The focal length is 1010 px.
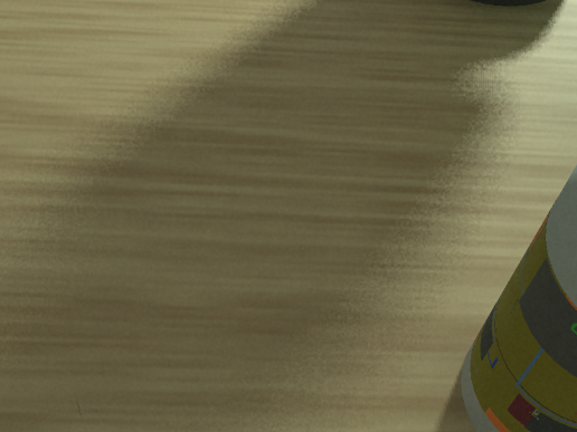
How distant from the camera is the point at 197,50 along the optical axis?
1.632ft

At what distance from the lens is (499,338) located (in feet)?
1.20

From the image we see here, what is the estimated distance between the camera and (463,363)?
42.0 centimetres

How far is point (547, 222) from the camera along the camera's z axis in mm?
325

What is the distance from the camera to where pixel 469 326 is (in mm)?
429

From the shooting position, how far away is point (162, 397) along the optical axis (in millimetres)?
398

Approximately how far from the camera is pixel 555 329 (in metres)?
0.33

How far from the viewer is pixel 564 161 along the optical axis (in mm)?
484
